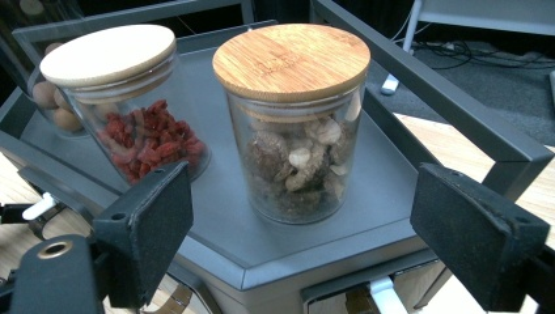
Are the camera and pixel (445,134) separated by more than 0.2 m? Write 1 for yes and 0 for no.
1
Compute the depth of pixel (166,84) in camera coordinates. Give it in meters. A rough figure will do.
0.15 m
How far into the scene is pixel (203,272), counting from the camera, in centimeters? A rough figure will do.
13 cm
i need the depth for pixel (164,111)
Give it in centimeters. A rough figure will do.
16 cm
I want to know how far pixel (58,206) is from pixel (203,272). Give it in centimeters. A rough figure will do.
15 cm
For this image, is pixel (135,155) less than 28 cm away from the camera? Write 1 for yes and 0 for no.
1
